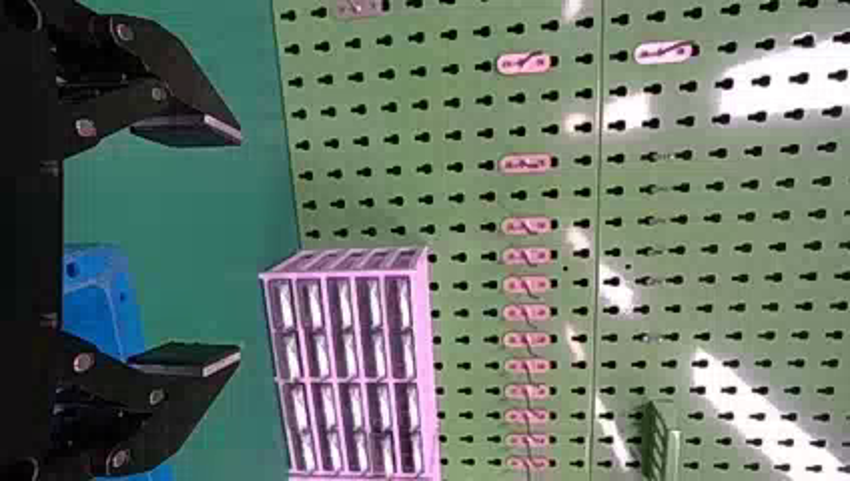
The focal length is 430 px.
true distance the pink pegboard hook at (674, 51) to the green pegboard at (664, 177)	18 cm
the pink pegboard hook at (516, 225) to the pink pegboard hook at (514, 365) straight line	25 cm
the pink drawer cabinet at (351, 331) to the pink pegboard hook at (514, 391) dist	34 cm
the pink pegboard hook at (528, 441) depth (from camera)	79 cm
